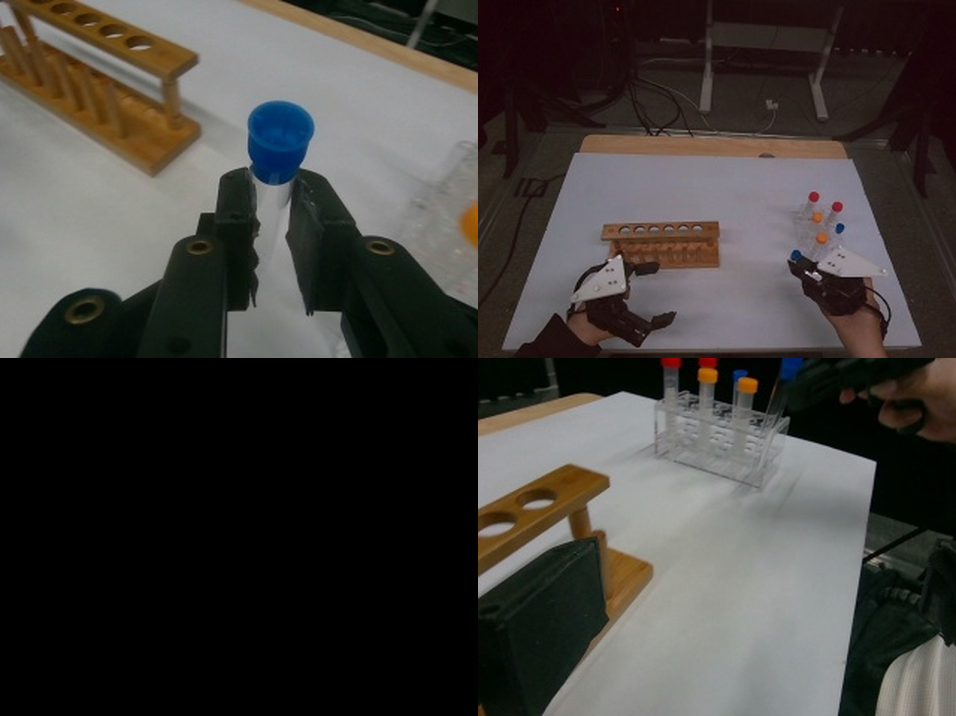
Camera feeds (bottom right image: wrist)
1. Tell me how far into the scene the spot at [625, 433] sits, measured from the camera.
50.1 centimeters
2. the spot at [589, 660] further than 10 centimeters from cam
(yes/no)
yes
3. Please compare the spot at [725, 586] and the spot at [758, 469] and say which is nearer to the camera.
the spot at [725, 586]
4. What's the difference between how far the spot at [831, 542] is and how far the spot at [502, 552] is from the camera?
16.9 centimeters
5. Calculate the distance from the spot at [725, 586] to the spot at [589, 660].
11.4 centimeters
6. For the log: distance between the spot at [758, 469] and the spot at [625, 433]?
23.2 centimeters
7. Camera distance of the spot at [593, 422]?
51.8 centimeters
